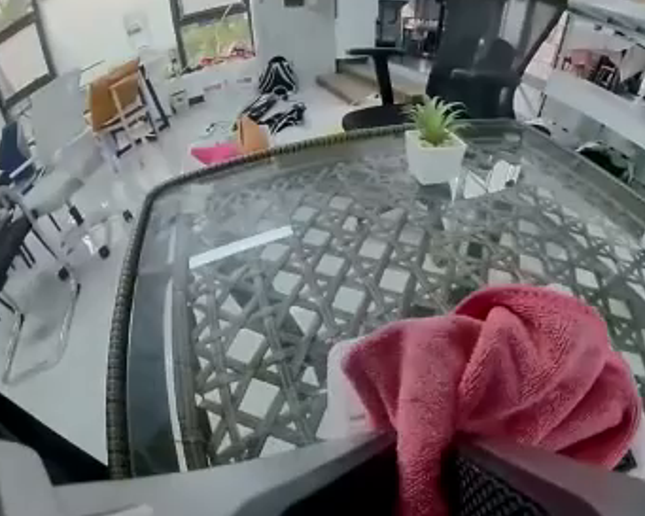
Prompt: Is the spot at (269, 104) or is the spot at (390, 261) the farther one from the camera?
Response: spot at (269, 104)

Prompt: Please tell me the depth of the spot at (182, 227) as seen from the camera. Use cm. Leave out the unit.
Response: 32.4

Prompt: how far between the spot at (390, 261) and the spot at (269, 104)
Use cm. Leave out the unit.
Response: 186.3

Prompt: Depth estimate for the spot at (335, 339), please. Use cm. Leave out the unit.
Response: 19.5

